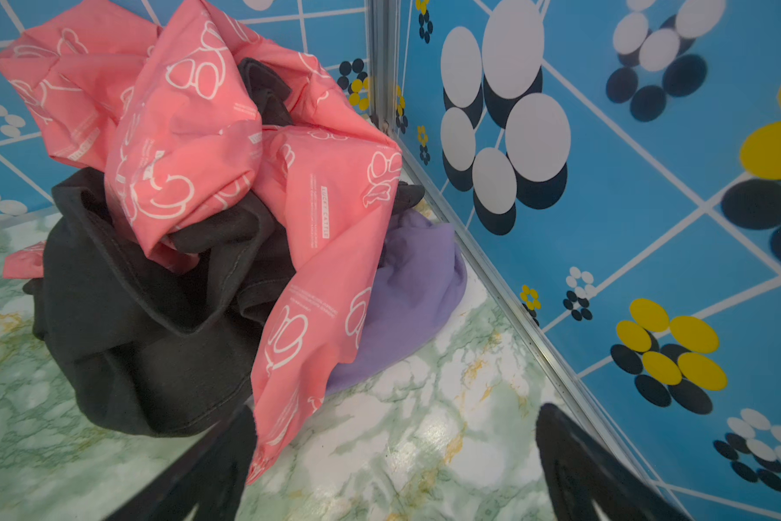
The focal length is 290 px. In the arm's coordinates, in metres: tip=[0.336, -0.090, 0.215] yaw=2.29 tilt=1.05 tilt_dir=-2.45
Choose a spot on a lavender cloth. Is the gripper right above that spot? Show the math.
Lavender cloth: pixel (419, 285)
Going straight down, the gripper lands at: (380, 443)
Gap right in the picture ≈ 0.037 m
Gap up in the picture ≈ 0.124 m
Picture right, in the arm's axes = (cos(yaw), sin(yaw)) = (cos(2.29), sin(2.29)) = (-0.659, 0.752)
Picture up, in the arm's axes = (-sin(yaw), cos(yaw)) = (-0.752, -0.659)
Move = gap right * picture right + gap up * picture up = 0.037 * (-0.659, 0.752) + 0.124 * (-0.752, -0.659) = (-0.118, -0.054) m
New position = tip + move = (0.336, -0.090) + (-0.118, -0.054) = (0.218, -0.144) m
Length of the move = sqrt((-0.118)^2 + (-0.054)^2) = 0.130 m
Lined up (within 0.02 m)? 0.130 >= 0.02, so no
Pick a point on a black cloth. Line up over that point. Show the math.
Black cloth: pixel (150, 337)
Going straight down, the gripper lands at: (380, 443)
Gap right in the picture ≈ -0.208 m
Gap up in the picture ≈ 0.076 m
Picture right, in the arm's axes = (cos(yaw), sin(yaw)) = (cos(2.29), sin(2.29)) = (-0.659, 0.752)
Picture up, in the arm's axes = (-sin(yaw), cos(yaw)) = (-0.752, -0.659)
Move = gap right * picture right + gap up * picture up = -0.208 * (-0.659, 0.752) + 0.076 * (-0.752, -0.659) = (0.080, -0.207) m
New position = tip + move = (0.336, -0.090) + (0.080, -0.207) = (0.416, -0.297) m
Length of the move = sqrt(0.080^2 + (-0.207)^2) = 0.222 m
Lined up before the move (within 0.02 m)? 0.222 >= 0.02, so no
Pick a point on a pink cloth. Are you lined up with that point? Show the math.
Pink cloth: pixel (141, 105)
Going straight down, the gripper lands at: (380, 443)
Gap right in the picture ≈ -0.175 m
Gap up in the picture ≈ 0.188 m
Picture right, in the arm's axes = (cos(yaw), sin(yaw)) = (cos(2.29), sin(2.29)) = (-0.659, 0.752)
Picture up, in the arm's axes = (-sin(yaw), cos(yaw)) = (-0.752, -0.659)
Move = gap right * picture right + gap up * picture up = -0.175 * (-0.659, 0.752) + 0.188 * (-0.752, -0.659) = (-0.026, -0.255) m
New position = tip + move = (0.336, -0.090) + (-0.026, -0.255) = (0.310, -0.345) m
Length of the move = sqrt((-0.026)^2 + (-0.255)^2) = 0.256 m
Lined up (within 0.02 m)? 0.256 >= 0.02, so no
